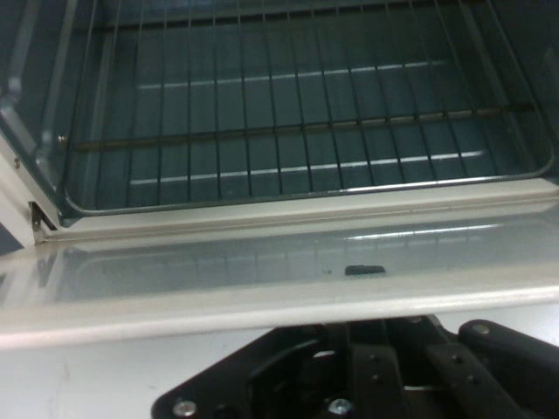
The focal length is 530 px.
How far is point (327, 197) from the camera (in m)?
0.361
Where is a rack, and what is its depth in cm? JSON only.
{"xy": [210, 105], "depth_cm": 43.6}
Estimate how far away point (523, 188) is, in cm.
35.8
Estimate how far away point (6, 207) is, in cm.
31.4
